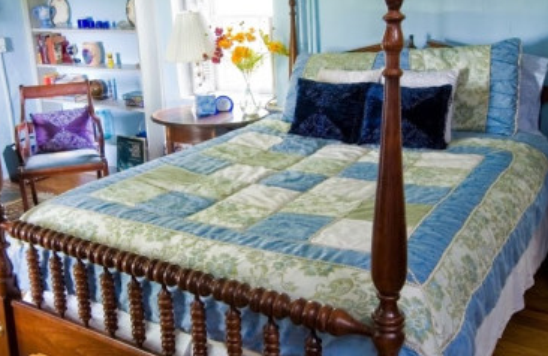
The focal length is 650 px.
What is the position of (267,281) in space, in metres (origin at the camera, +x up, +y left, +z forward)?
(-0.29, 0.02, 1.85)

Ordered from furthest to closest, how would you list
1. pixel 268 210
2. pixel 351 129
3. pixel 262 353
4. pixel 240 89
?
pixel 240 89 → pixel 351 129 → pixel 268 210 → pixel 262 353

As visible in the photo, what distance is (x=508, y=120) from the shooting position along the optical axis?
3.16m

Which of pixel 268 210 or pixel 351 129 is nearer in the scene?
pixel 268 210

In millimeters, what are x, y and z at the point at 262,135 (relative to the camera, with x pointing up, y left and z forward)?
(227, 64, 3379)

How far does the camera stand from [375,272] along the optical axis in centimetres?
153

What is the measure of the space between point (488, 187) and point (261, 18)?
7.27ft

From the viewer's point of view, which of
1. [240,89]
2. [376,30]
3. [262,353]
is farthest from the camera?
[240,89]

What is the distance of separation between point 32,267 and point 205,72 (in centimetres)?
253

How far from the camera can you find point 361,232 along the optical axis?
2.08m

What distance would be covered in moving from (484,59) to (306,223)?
62.3 inches

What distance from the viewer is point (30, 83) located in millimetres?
5333

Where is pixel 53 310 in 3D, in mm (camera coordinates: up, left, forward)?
(-486, 815, 2352)

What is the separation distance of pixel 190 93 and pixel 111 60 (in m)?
0.79

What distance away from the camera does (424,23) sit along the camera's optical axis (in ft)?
11.9

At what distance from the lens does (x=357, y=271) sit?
71.5 inches

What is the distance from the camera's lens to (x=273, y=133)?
341cm

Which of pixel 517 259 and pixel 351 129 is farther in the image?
pixel 351 129

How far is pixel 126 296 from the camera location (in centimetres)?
212

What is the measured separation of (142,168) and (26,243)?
2.25 feet

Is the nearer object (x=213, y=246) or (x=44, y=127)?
(x=213, y=246)

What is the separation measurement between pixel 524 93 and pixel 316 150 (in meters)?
1.06

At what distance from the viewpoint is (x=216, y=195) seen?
2.51 meters
